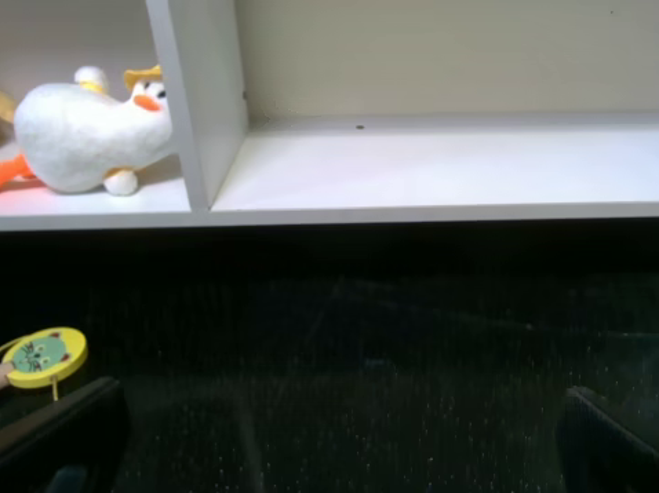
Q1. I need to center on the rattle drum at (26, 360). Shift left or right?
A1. Aligning the TCP with the rattle drum at (26, 360) requires a shift to the left.

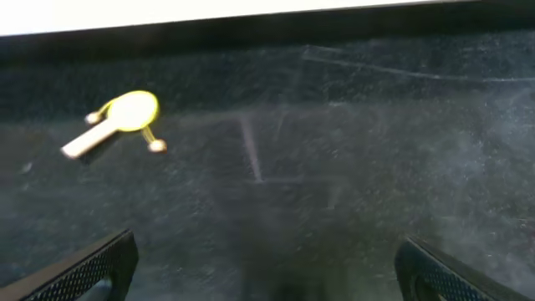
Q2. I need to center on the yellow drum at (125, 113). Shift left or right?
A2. Aligning the TCP with the yellow drum at (125, 113) requires a shift to the left.

